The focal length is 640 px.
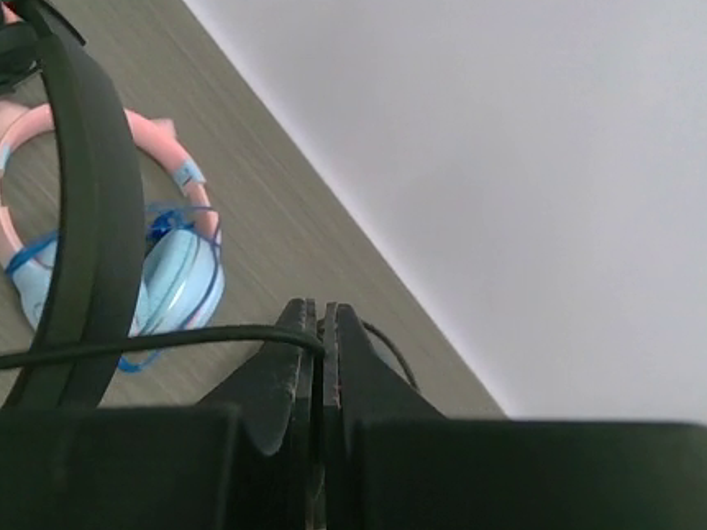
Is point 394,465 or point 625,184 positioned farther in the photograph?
point 625,184

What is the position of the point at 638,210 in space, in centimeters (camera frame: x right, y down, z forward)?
(26.4, -5.0, 59.8)

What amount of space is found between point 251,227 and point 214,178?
59mm

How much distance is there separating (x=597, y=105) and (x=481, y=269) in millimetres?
226

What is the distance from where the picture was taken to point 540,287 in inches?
27.46

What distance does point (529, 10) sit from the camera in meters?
0.53

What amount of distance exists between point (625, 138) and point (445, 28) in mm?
185

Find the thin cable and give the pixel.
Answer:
[53, 356]

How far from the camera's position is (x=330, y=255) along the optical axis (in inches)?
26.93

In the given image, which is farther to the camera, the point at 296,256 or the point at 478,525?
the point at 296,256

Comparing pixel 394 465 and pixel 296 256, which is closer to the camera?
pixel 394 465

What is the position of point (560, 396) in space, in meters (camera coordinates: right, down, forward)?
(0.247, 0.157, 0.783)

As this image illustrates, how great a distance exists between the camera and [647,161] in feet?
1.86

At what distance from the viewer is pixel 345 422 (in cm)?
7.8

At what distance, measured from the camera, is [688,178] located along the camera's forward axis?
0.56 metres

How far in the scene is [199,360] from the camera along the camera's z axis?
0.54 meters

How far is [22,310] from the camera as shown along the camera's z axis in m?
0.45

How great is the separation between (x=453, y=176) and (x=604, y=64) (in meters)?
0.18
